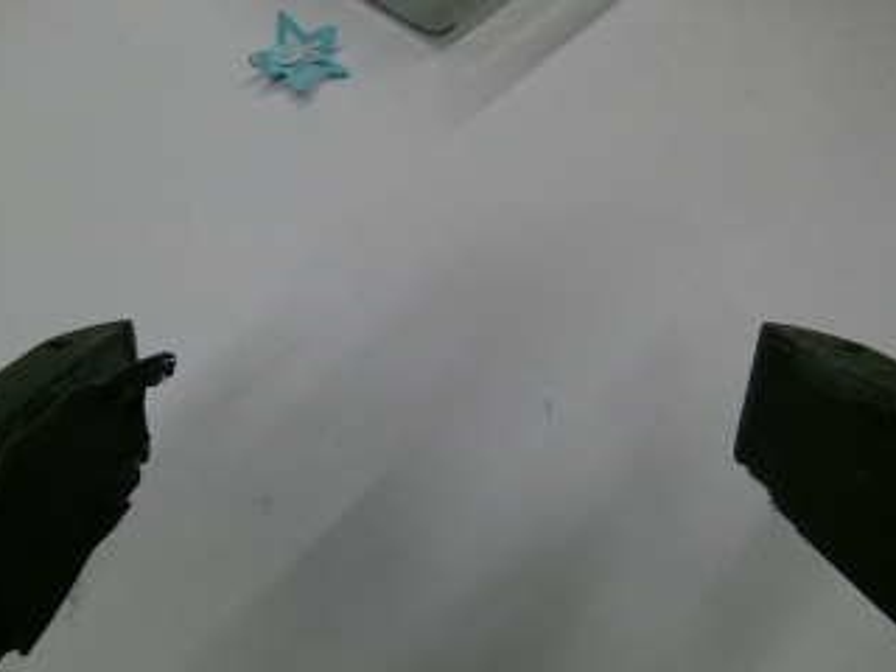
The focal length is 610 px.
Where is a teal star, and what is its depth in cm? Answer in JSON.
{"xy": [298, 51], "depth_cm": 19.4}
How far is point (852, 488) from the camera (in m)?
0.07
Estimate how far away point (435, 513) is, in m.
0.13
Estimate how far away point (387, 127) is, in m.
0.18
